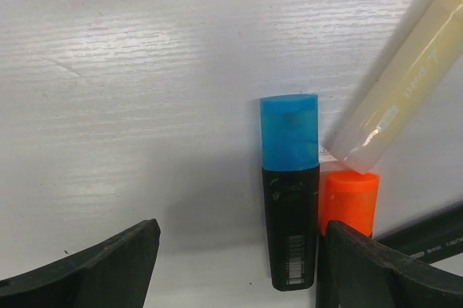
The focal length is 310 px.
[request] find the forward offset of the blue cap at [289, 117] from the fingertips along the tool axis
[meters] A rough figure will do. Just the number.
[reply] 0.03
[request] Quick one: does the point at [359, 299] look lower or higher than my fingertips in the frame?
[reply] lower
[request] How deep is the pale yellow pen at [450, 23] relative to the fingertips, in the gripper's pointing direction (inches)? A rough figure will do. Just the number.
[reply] 2
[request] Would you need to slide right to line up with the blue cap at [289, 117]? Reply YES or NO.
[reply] YES
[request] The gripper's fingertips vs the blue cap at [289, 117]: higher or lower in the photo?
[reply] lower
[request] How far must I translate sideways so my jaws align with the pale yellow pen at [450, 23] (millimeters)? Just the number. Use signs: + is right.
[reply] 84
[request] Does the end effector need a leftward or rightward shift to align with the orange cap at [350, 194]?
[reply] right
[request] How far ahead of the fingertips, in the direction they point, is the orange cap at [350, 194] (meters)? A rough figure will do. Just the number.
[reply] 0.01
